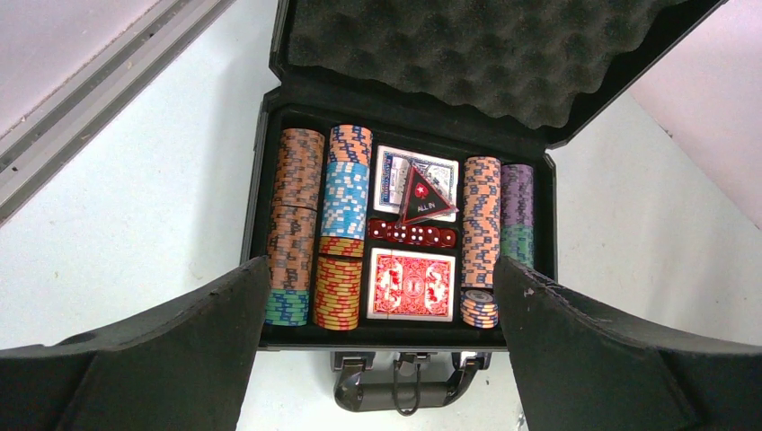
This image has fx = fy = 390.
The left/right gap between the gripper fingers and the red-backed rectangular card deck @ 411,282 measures 2.8 cm to the right.
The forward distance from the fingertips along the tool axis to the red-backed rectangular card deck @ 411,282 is 10.8 cm.
